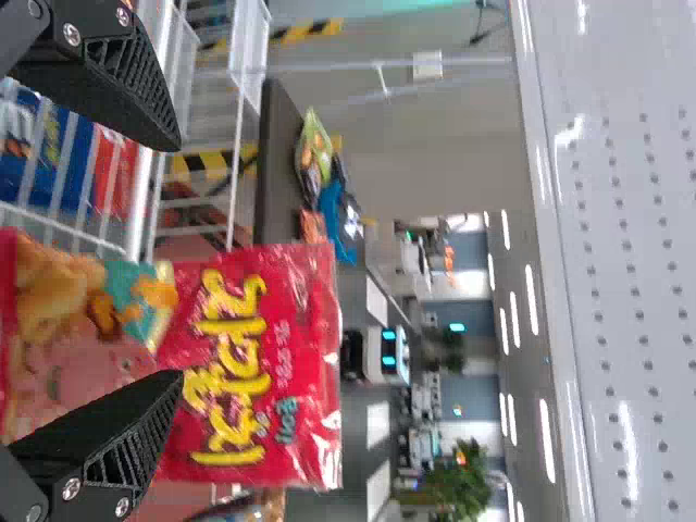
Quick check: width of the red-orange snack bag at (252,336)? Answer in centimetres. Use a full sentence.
Edge to edge, the red-orange snack bag at (252,336) spans 12.4 cm.
